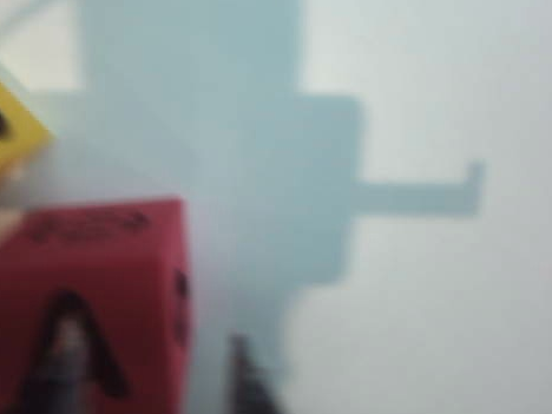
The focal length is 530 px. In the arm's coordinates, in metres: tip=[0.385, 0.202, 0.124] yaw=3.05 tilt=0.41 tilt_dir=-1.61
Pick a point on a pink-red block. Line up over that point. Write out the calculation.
Pink-red block: pixel (83, 294)
Spot straight below the gripper: (175, 266)
Offset right in the image ~ -0.022 m
Offset up in the image ~ -0.005 m
Image right, in the arm's axes = (cos(yaw), sin(yaw)) = (cos(3.05), sin(3.05)) = (-0.996, 0.091)
Image up, in the arm's axes = (-sin(yaw), cos(yaw)) = (-0.091, -0.996)
Move = offset right * image right + offset up * image up = -0.022 * (-0.996, 0.091) + (-0.005) * (-0.091, -0.996) = (0.022, 0.003) m
New position = tip + move = (0.385, 0.202) + (0.022, 0.003) = (0.407, 0.205) m
Distance to move = sqrt(0.022**2 + 0.003**2) = 0.022 m
Lined up before the move (within 0.02 m)? 0.022 >= 0.02, so no
